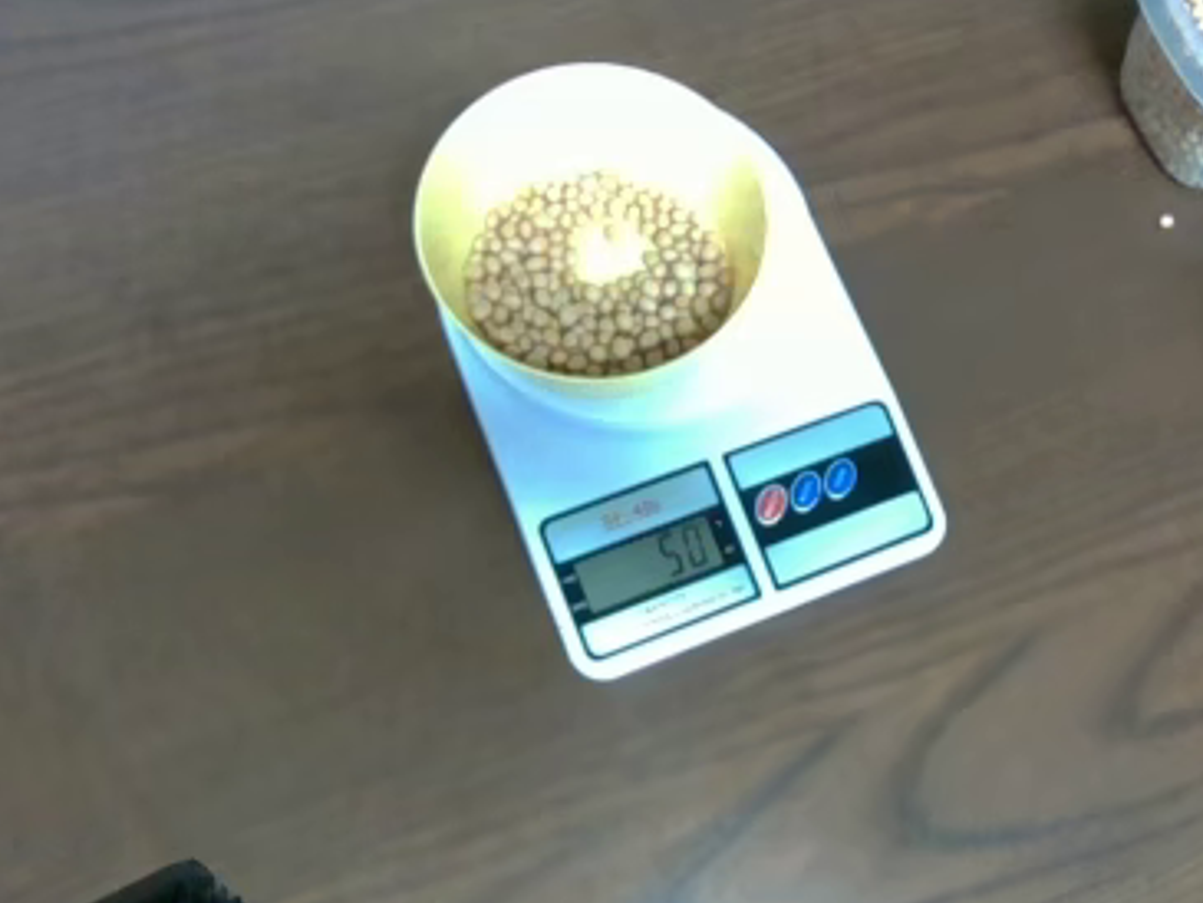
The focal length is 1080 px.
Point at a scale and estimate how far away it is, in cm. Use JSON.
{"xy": [720, 492], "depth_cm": 40.2}
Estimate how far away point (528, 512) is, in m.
0.39
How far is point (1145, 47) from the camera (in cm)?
45.4
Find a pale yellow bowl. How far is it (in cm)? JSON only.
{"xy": [571, 120], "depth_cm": 38.1}
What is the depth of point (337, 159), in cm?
44.2
